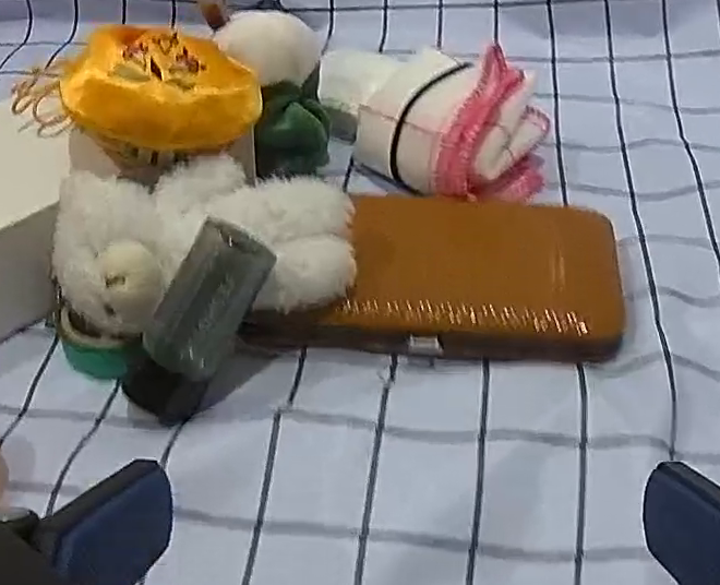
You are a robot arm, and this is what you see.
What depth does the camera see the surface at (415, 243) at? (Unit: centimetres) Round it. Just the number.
33
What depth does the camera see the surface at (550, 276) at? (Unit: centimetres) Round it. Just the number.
31
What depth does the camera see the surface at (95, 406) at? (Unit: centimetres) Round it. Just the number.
29
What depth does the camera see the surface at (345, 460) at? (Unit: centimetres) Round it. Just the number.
27
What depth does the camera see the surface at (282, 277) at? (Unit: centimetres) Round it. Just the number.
29
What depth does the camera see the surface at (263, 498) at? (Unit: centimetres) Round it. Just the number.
26
